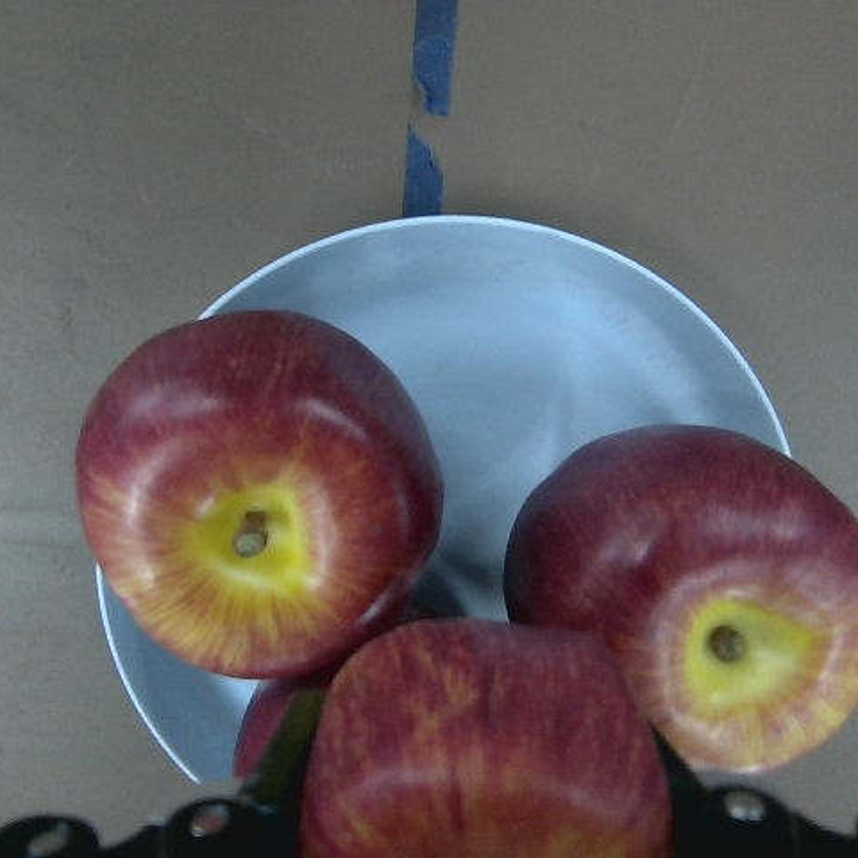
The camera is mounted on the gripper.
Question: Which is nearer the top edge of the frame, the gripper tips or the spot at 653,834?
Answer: the gripper tips

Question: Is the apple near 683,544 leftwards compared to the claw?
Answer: no

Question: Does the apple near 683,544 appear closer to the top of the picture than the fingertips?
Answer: yes

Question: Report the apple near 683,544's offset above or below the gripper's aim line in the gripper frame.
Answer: up 3.6 cm

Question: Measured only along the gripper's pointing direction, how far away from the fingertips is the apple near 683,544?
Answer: 0.6 cm

